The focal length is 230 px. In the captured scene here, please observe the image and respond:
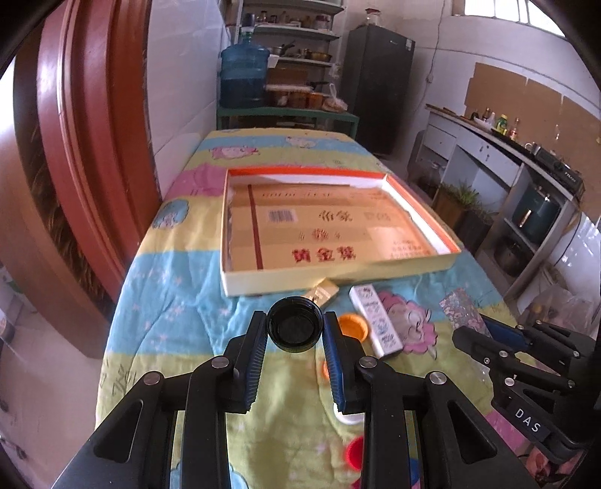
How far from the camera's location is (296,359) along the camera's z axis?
0.178 m

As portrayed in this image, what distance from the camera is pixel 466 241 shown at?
1155 mm

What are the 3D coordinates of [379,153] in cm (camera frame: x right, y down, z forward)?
(93.7, -117.0, 230.7)

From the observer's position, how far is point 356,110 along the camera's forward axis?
191.0 centimetres

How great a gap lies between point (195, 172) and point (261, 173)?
150mm

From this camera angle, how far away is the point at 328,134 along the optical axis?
0.723 meters

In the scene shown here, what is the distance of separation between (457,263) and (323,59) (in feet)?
7.707

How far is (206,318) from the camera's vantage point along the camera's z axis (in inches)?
7.63

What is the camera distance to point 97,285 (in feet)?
1.099

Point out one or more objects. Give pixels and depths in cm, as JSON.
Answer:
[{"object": "round black plastic bottle cap", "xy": [295, 329], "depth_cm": 12.1}, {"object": "cartoon-print quilt", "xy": [180, 308], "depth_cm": 19.7}]

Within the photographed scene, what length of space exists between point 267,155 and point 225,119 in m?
0.884

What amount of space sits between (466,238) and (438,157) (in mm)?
641

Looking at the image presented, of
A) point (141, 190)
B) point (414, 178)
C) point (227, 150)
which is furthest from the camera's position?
point (414, 178)

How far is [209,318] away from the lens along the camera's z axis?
7.64 inches

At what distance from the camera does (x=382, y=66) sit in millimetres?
1576

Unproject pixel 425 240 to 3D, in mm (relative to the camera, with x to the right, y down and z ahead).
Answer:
(200, -27, 320)

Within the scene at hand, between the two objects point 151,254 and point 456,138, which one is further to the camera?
point 456,138

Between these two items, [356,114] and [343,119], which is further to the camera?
[356,114]
